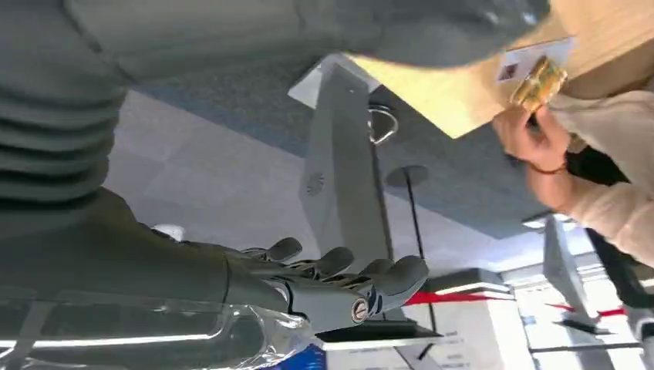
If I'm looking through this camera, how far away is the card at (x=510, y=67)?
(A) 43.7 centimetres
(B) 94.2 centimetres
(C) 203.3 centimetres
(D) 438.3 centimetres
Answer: A
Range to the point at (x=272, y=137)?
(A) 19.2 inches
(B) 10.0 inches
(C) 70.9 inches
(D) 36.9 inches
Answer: C
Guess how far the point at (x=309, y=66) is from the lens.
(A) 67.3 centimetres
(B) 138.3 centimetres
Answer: B
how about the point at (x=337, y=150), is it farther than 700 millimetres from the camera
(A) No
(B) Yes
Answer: B
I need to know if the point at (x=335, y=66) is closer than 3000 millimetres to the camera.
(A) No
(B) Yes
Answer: B
